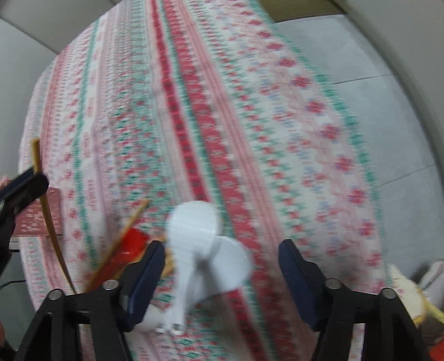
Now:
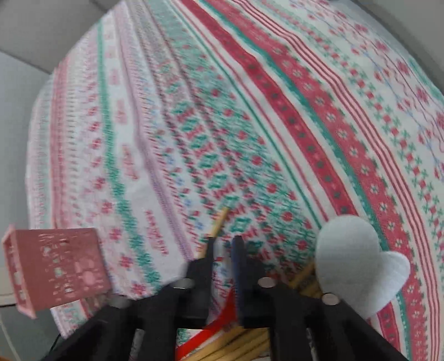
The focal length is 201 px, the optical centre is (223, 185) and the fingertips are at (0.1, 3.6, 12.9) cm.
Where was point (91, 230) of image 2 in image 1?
[57, 190]
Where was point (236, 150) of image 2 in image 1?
[141, 145]
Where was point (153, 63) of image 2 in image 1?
[116, 73]
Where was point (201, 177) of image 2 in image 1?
[120, 161]
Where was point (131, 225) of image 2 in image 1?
[80, 188]
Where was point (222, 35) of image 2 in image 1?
[163, 55]
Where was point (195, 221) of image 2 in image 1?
[111, 189]
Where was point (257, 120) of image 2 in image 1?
[158, 125]
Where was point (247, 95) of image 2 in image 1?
[158, 106]
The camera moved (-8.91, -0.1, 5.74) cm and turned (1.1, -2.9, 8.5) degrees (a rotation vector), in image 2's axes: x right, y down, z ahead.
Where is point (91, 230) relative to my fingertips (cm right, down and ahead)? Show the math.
Same point in image 1: (57, 190)
Lens distortion: too large to triangulate
Depth by eye ≈ 18.0 cm
Right of the camera ≈ -14.2 cm
Down from the camera ≈ 4.9 cm
From the fingertips = (right, down, depth) - fingertips = (-14.2, 4.9, 18.0) - (0.1, 3.6, 12.9) = (-14.3, 1.3, 5.1) cm
Between the fingers? no
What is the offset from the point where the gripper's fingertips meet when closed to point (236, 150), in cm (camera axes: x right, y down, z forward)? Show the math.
Same point in image 1: (141, 145)
Lens distortion: too large to triangulate
Depth by eye ≈ 14.0 cm
Right of the camera = (x - centre x) * depth / focal length = (236 - 223) * 14.0 / 201 = 0.9 cm
Down from the camera = (y - centre y) * depth / focal length = (150 - 185) * 14.0 / 201 = -2.4 cm
From the fingertips = (right, down, depth) - fingertips = (0.9, -2.4, 14.0) - (0.1, 3.6, 12.9) = (0.8, -6.0, 1.1) cm
Between the fingers? no
